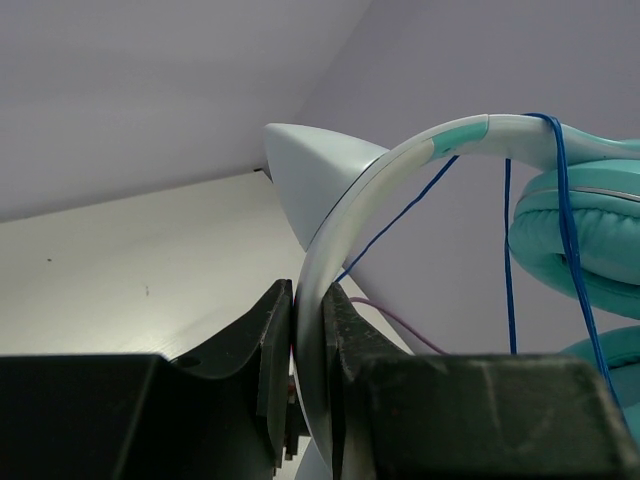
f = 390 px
depth of the spot at pixel x=457, y=48
Give it in centimetres.
approx. 71.1 centimeters
Camera-to-spot at pixel x=168, y=204 range, in centimetres?
approx. 77.6 centimeters
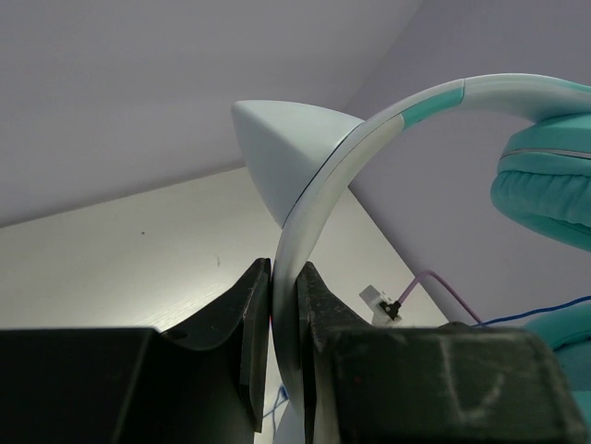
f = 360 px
depth of the spot at pixel x=64, y=85
Give it in centimetres.
approx. 42.9 centimeters
Camera-to-spot at pixel x=284, y=290 range, in centimetres?
approx. 12.4 centimeters
